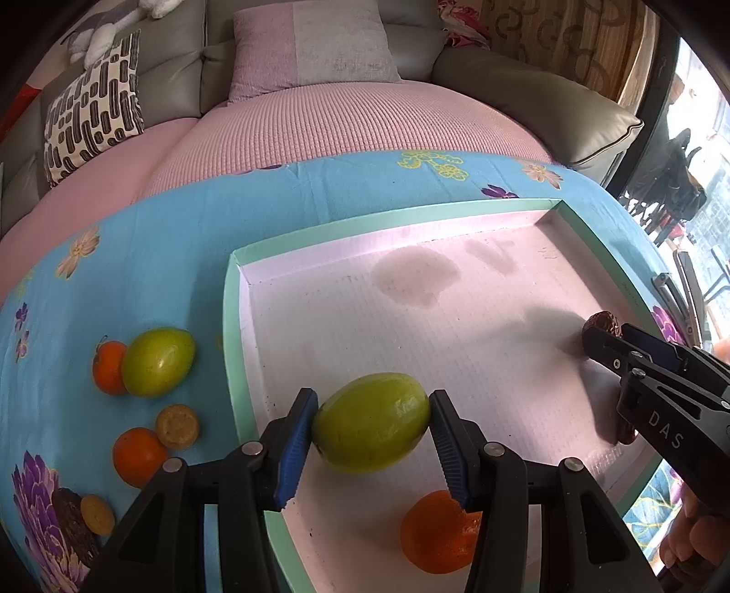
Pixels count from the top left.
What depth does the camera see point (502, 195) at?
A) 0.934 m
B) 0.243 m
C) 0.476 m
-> B) 0.243 m
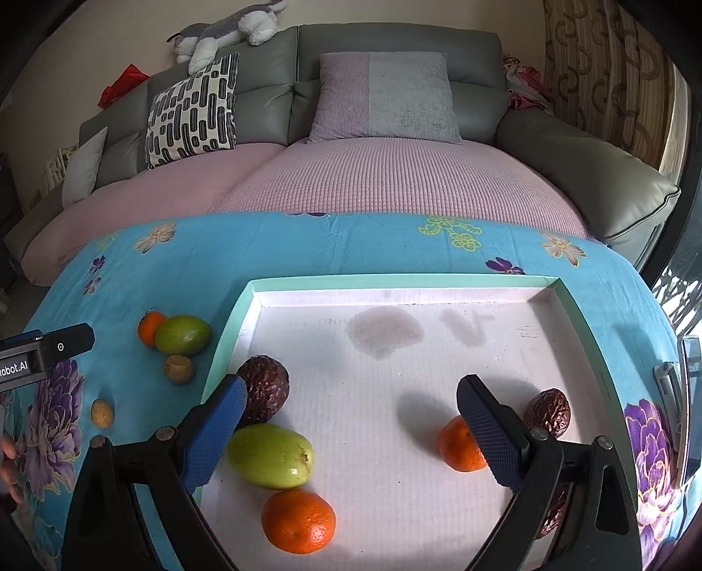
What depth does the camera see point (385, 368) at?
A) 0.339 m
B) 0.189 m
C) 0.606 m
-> B) 0.189 m
